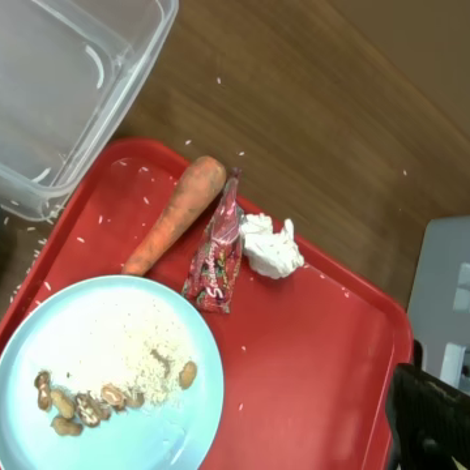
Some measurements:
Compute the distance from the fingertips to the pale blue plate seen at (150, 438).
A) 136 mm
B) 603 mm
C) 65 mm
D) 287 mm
D) 287 mm
